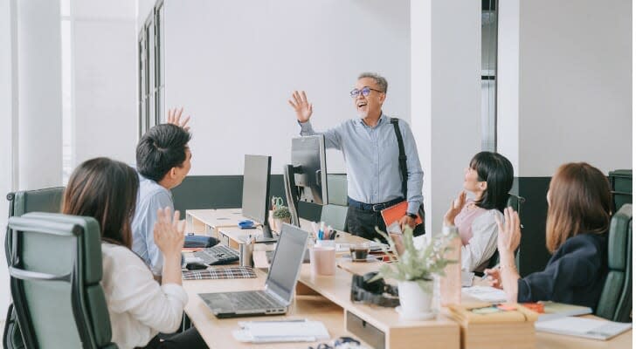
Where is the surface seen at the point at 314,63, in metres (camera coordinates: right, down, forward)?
(-0.03, -1.12, 7.15)

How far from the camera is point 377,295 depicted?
219cm

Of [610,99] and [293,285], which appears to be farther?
[610,99]

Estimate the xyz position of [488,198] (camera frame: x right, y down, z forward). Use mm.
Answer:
(841, 118, 3486)

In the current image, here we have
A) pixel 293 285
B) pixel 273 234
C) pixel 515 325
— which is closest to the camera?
pixel 515 325

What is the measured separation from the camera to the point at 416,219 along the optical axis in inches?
181

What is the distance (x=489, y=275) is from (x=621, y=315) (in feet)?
1.67

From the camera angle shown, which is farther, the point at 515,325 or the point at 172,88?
the point at 172,88

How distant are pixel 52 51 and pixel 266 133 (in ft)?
7.91

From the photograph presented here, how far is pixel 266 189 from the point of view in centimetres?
386

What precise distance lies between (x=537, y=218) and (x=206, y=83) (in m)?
3.34

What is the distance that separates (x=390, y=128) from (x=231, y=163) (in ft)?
8.23

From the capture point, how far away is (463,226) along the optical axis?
3.51m

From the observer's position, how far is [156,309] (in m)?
2.17

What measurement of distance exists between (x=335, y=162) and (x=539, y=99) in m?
2.12

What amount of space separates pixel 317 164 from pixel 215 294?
1298mm

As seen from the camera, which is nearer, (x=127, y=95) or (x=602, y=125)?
(x=602, y=125)

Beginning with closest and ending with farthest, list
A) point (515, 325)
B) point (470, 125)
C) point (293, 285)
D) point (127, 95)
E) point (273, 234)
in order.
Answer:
point (515, 325)
point (293, 285)
point (273, 234)
point (470, 125)
point (127, 95)

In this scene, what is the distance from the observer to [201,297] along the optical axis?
2719mm

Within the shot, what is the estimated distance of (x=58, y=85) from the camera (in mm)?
5148

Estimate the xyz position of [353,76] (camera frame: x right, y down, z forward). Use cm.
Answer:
(36, -101, 728)

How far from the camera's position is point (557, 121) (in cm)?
648

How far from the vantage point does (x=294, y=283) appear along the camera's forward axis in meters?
2.51
